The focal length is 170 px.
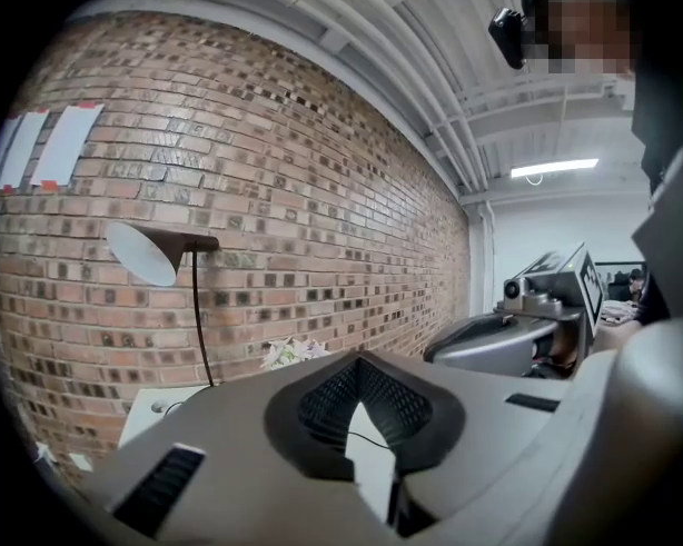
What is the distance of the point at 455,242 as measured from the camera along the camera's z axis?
6.578ft

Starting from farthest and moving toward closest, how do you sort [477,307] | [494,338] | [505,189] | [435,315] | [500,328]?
[477,307] > [505,189] > [435,315] > [500,328] > [494,338]

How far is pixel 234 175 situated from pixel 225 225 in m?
0.173

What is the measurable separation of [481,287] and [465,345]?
3.562 meters

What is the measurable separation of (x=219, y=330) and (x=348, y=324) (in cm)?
53.7

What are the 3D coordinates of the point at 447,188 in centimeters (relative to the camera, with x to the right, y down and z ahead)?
(144.8, -116.8, 188.7)

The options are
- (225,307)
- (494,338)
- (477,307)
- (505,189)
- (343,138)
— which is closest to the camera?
(494,338)

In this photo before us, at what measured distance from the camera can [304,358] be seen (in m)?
0.393

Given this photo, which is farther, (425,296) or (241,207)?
(425,296)

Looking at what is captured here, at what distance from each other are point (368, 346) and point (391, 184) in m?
1.027

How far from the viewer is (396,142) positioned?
1.062 m

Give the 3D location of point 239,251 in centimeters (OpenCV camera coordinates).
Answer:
(-32.7, -6.5, 49.7)

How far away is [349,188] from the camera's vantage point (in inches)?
30.57

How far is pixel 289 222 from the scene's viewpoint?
599 millimetres

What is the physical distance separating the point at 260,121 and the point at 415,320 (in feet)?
4.978

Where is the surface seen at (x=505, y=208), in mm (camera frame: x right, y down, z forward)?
(3032, -1189, 2153)

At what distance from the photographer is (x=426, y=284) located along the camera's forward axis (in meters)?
1.343

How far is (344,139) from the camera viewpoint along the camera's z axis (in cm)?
74.1

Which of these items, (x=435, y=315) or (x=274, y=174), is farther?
(x=435, y=315)

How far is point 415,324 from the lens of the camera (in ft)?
4.026

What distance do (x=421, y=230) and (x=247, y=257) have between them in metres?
1.266

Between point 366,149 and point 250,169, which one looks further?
point 366,149

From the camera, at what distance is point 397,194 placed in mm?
1049
